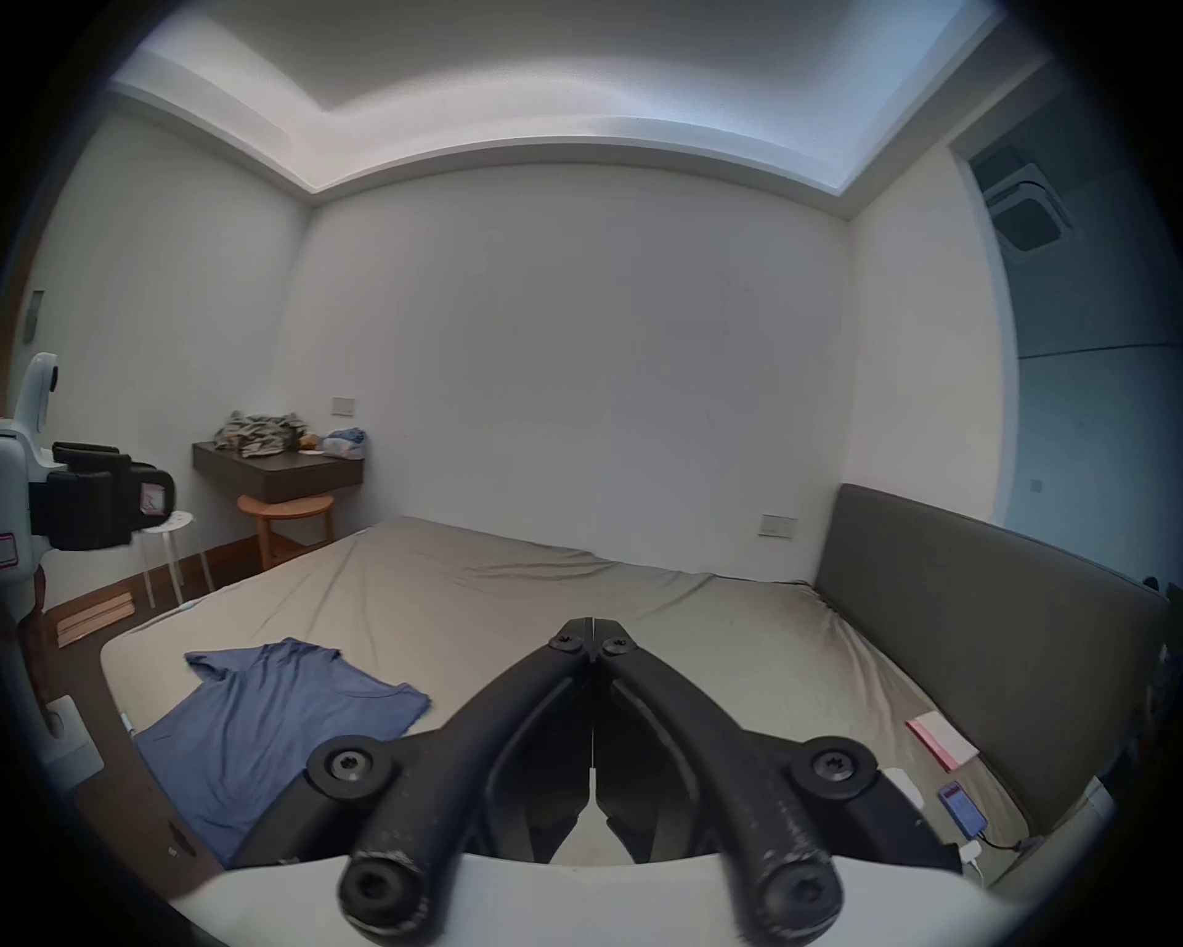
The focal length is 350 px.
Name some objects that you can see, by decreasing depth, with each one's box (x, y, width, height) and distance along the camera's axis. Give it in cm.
white wall socket: [331, 397, 24, 20], 155.0 cm
blue and white bag: [320, 427, 47, 32], 143.3 cm
white wall socket: [758, 514, 40, 25], 140.4 cm

